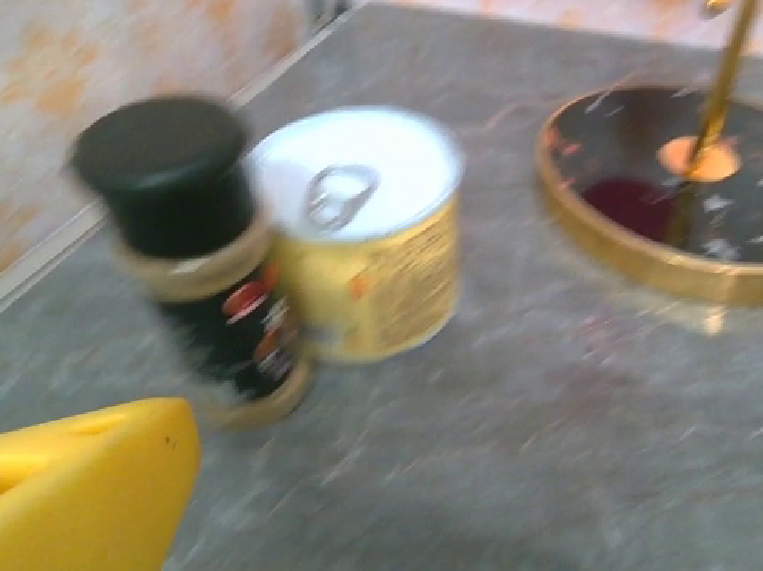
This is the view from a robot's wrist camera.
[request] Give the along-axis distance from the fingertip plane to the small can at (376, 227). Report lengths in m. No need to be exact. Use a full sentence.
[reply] The forward offset of the small can at (376, 227) from the gripper's fingertips along the approach axis is 0.10 m.
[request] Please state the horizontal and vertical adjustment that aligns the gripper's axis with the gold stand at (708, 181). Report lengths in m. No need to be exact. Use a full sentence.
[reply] Aligning the claw with the gold stand at (708, 181) in the tool frame takes 0.11 m to the right and 0.04 m down.
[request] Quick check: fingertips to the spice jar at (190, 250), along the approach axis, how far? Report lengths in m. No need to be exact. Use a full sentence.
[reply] Counting only the direction the gripper points, the spice jar at (190, 250) is ahead of the jaw tips by 0.06 m.
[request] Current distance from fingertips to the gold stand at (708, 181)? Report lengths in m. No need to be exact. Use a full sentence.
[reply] The gold stand at (708, 181) lies roughly 0.22 m from the fingertips.
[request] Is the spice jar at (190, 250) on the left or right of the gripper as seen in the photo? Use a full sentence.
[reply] In the photo, the spice jar at (190, 250) is found to the left of the gripper.
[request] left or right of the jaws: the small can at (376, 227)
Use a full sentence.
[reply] Relative to the gripper, the small can at (376, 227) is on the left.
